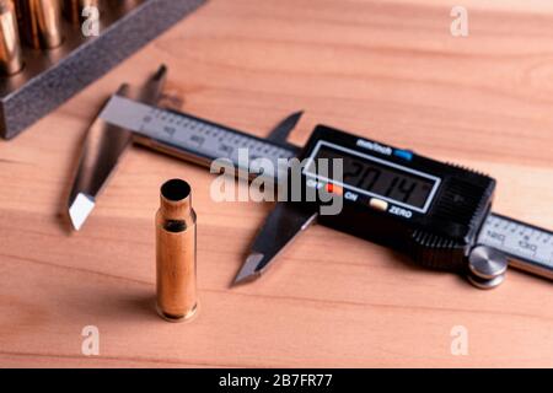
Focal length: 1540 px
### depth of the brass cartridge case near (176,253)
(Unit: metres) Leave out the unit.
0.442

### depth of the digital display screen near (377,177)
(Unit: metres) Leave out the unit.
0.488

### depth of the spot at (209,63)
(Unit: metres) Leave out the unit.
0.556

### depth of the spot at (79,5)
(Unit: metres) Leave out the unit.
0.536

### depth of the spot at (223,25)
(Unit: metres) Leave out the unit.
0.574

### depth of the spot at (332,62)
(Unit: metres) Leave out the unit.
0.559

